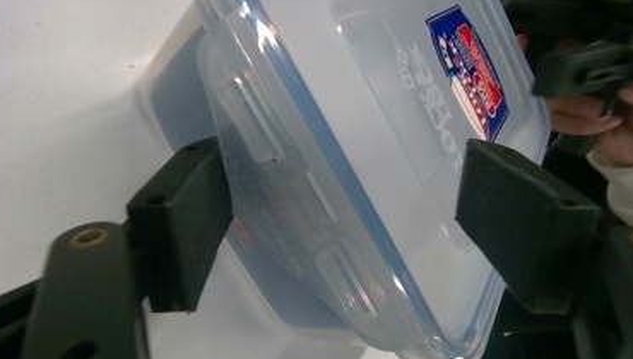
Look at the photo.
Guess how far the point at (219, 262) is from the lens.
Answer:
Maybe 12.8 cm.
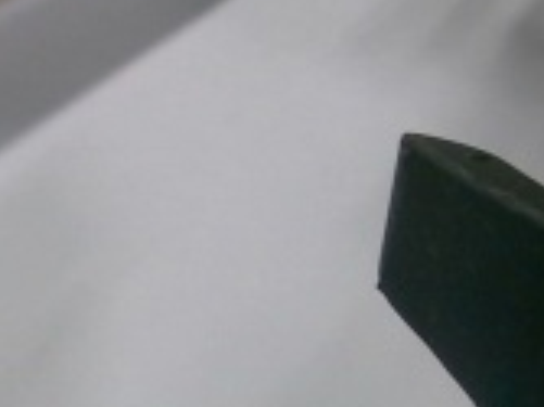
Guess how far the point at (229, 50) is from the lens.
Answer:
Maybe 25.7 cm.
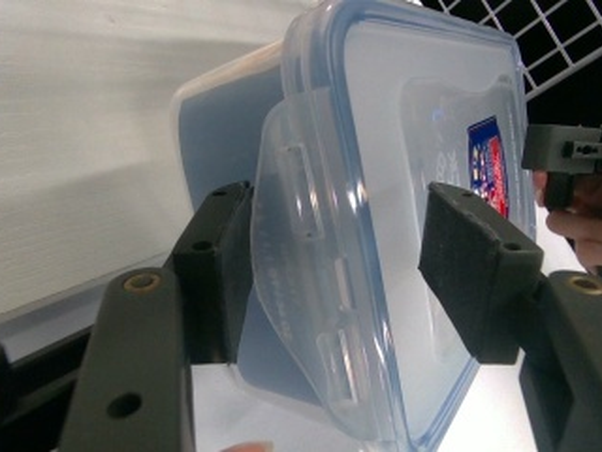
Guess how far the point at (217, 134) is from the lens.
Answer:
Maybe 12.3 cm.
